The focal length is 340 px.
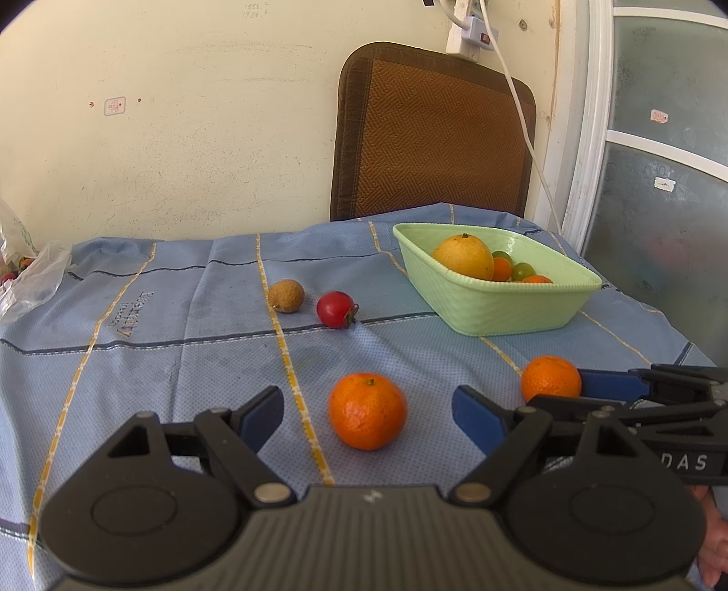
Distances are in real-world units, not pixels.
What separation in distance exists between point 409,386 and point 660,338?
1.067ft

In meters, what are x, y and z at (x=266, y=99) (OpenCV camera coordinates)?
(-0.141, -0.285, 0.373)

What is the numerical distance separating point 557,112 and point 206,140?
633 millimetres

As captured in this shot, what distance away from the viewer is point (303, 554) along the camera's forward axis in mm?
44

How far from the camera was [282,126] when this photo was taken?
0.40 meters

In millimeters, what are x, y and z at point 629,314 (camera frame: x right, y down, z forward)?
(320, 2, 334)

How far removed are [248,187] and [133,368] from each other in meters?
0.32

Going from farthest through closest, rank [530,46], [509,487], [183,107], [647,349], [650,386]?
1. [530,46]
2. [183,107]
3. [647,349]
4. [650,386]
5. [509,487]

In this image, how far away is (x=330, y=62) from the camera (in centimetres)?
37.3

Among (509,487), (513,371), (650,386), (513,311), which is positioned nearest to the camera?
(509,487)

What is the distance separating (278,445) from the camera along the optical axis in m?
0.15

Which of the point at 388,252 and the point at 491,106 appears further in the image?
the point at 491,106

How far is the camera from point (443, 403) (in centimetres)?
19.1

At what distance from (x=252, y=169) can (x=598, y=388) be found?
0.46 meters

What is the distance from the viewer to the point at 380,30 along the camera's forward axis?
36.5 cm

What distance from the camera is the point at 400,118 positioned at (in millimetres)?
430

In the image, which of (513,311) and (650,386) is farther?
(513,311)

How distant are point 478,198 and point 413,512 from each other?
0.58m

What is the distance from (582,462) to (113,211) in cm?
53.9

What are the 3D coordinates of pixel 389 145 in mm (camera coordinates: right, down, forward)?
(24, -242, 449)

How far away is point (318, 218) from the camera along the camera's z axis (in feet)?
1.60

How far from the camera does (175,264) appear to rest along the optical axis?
351 mm

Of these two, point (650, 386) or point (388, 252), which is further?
point (388, 252)
